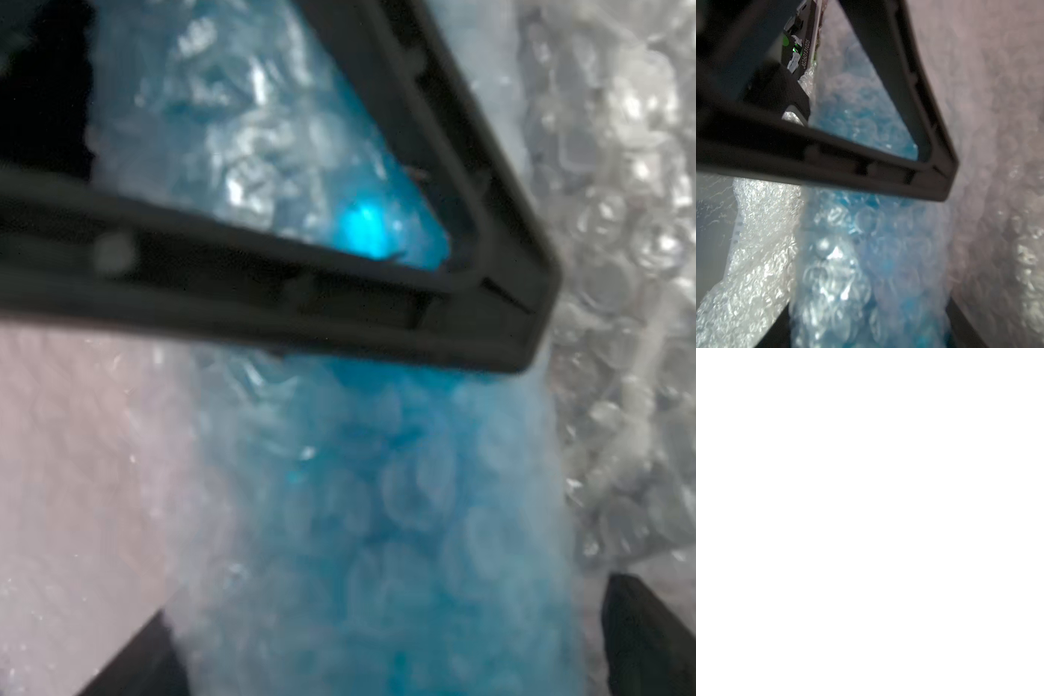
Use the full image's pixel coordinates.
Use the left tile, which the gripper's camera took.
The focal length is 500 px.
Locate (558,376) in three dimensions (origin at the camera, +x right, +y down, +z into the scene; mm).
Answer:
(45, 6, 102)

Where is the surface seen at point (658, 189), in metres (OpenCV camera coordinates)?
(0.057, -0.027, 0.084)

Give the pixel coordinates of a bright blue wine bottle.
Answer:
(395, 523)

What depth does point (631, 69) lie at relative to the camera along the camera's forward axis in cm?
8.2

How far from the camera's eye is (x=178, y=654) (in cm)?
8.1

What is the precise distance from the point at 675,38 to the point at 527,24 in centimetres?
2.7

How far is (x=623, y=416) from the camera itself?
3.82 inches

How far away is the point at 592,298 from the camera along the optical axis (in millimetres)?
95

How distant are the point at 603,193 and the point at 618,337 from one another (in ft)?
0.088

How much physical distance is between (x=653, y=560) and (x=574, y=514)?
0.056 feet

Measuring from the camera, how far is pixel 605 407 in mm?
98

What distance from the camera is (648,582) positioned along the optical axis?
10.2 centimetres

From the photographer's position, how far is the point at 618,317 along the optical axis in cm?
9.3

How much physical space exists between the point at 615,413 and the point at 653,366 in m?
0.012

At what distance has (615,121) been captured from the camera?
0.280ft
